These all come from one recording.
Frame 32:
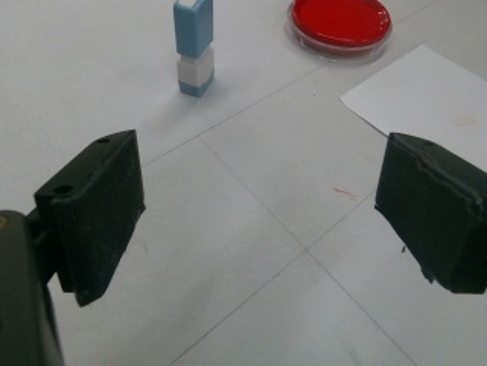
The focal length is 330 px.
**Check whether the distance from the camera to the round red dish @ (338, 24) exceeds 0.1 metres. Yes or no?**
yes

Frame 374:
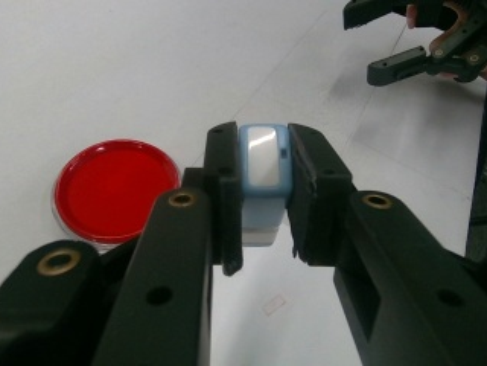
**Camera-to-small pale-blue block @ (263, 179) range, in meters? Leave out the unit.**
0.103

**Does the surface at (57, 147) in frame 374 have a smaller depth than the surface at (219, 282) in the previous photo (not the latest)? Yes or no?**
no

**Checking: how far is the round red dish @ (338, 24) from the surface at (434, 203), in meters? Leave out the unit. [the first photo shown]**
0.206

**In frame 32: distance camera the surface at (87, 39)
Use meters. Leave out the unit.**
0.245

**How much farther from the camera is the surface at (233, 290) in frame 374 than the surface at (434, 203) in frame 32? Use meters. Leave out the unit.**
0.113

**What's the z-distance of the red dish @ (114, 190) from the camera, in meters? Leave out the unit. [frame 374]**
0.208

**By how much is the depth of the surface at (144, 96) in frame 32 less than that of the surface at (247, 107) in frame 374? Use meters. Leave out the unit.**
0.069

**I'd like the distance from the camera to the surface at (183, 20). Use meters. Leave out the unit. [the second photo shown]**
0.340

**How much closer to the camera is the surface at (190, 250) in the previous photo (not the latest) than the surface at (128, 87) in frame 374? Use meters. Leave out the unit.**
0.114

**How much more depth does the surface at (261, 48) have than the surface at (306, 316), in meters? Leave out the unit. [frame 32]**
0.100

